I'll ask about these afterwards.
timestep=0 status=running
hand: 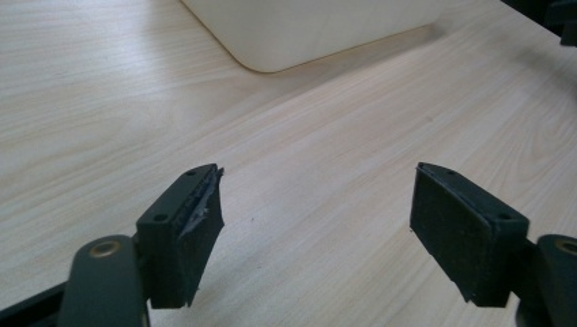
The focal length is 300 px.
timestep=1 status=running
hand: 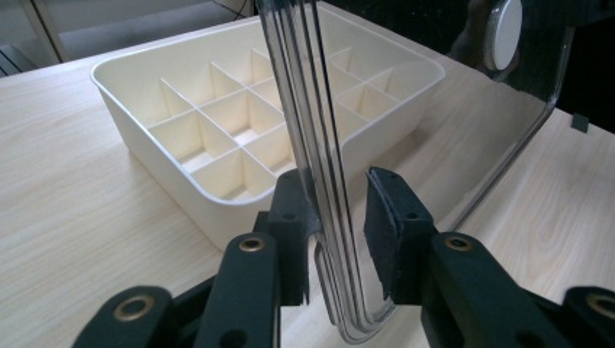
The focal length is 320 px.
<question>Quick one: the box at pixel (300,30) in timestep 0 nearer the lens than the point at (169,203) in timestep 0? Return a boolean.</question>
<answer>False</answer>
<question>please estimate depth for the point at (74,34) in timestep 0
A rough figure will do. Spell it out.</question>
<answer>Eight inches.</answer>
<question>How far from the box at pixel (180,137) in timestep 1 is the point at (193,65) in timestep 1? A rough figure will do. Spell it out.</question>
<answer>Three inches.</answer>
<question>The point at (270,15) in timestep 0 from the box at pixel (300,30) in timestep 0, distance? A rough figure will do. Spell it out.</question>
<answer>One inch.</answer>
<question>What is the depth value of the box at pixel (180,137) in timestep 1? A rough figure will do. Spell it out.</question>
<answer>Eleven inches.</answer>
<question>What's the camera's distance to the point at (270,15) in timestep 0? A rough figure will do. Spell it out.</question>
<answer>Seven inches.</answer>
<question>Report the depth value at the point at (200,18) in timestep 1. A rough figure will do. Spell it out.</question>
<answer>Seventy-nine inches.</answer>
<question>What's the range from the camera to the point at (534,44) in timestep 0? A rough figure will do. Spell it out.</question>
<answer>Sixteen inches.</answer>
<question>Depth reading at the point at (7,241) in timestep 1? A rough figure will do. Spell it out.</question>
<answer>Nine inches.</answer>
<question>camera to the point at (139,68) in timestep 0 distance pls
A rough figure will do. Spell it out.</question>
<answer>Eight inches.</answer>
